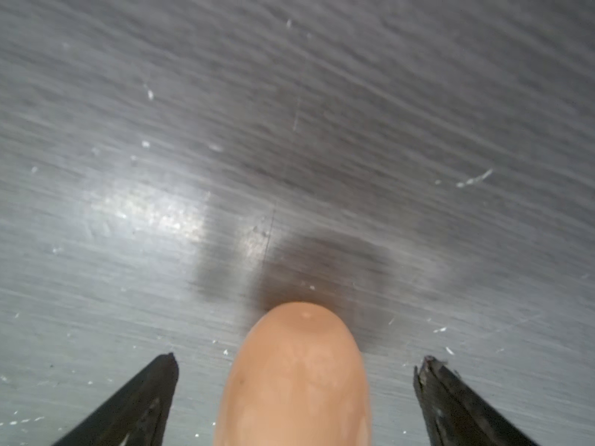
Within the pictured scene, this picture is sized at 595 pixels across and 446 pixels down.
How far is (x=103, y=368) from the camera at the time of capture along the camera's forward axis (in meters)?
0.133

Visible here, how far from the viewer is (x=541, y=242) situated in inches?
3.74

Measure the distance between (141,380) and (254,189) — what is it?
0.214 ft

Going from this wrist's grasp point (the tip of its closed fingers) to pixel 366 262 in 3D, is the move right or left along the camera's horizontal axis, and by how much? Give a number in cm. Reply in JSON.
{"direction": "right", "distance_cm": 2.5}

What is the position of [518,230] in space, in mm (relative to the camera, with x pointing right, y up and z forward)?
(84, -3, 93)

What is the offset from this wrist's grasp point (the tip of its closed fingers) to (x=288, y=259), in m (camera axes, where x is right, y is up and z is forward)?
(-0.007, 0.038, 0.005)

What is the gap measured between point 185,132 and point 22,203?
0.066m

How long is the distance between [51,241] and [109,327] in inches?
1.78

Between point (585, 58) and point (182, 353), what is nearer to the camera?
point (585, 58)

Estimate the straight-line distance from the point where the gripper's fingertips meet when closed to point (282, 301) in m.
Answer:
0.026

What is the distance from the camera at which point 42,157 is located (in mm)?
83

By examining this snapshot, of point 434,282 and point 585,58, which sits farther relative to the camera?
point 434,282

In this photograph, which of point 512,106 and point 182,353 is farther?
point 182,353

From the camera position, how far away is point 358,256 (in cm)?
9.9

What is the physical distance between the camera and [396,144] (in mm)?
79

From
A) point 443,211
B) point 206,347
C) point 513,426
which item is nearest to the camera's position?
point 513,426

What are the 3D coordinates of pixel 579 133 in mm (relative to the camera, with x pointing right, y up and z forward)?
(89, 26, 77)

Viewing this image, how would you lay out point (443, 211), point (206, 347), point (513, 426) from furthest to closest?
point (206, 347), point (443, 211), point (513, 426)

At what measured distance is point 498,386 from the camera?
13.7 centimetres

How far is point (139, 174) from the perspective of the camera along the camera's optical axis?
8.5 centimetres

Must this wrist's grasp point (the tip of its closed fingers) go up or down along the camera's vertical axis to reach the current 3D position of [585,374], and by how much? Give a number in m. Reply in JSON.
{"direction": "down", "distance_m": 0.026}

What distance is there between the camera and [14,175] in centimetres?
8.6

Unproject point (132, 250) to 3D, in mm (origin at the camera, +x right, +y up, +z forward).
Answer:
(-64, -10, 99)

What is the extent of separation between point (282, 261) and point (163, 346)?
7.7 cm

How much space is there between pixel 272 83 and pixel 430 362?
0.339ft

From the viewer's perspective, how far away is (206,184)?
8.6 centimetres
